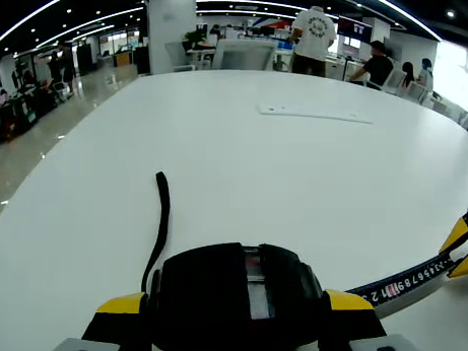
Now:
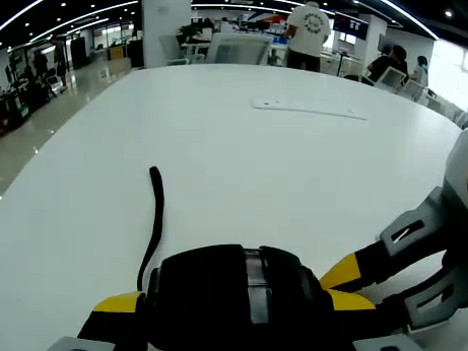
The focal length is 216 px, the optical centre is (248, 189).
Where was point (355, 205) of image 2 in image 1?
[361, 209]
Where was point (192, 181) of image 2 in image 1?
[198, 185]
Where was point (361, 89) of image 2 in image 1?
[367, 93]
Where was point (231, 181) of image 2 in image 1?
[237, 185]
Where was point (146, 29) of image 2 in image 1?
[152, 36]
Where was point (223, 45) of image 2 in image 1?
[229, 51]
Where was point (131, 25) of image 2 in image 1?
[137, 32]
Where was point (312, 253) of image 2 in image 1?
[317, 257]
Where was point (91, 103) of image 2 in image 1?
[98, 110]
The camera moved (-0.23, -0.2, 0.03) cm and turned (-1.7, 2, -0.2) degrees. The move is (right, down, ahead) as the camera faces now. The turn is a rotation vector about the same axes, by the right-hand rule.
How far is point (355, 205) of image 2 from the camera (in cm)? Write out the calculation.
In image 1: (361, 209)
Lens distortion: too large to triangulate
Estimated depth ≈ 22.0 cm
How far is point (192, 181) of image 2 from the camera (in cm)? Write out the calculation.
In image 1: (198, 185)
Lens distortion: small
Corrected for the turn = (198, 185) rotated by (1.7, -2, 0.2) degrees = (190, 178)
Disparity in y = 178 - 181 = -3 px, too small to triangulate
Estimated depth ≈ 23.8 cm
